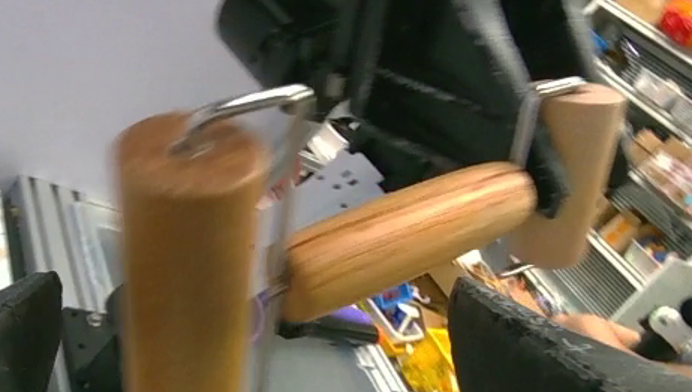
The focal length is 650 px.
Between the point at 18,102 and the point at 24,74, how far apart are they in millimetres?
36

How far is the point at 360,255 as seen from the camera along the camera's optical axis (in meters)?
0.165

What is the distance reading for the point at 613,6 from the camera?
13.431ft

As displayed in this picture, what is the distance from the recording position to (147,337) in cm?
13.2

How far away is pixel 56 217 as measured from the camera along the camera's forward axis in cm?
72.1

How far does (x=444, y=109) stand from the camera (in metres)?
0.239

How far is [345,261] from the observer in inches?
6.40

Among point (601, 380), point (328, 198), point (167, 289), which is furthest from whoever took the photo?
point (328, 198)

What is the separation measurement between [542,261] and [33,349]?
0.173 meters

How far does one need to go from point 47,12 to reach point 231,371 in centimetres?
61.0

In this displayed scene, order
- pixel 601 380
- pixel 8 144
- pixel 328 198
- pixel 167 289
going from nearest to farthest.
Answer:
1. pixel 601 380
2. pixel 167 289
3. pixel 328 198
4. pixel 8 144

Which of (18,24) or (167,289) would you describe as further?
(18,24)

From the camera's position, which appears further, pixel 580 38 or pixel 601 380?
pixel 580 38

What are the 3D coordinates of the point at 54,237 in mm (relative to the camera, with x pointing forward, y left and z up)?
(690, 330, -46)

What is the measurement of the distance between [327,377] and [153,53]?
0.481 meters

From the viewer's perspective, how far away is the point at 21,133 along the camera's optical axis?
70.4 cm

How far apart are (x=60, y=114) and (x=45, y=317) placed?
654 millimetres

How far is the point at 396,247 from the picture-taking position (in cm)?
17.0

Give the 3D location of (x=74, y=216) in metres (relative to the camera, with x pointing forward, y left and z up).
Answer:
(0.746, 0.331, -0.024)

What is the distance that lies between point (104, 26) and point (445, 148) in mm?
549

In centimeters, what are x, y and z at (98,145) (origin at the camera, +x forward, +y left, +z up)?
(76.6, 30.8, 6.2)

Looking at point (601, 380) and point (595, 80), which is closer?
point (601, 380)

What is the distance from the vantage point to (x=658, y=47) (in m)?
3.912
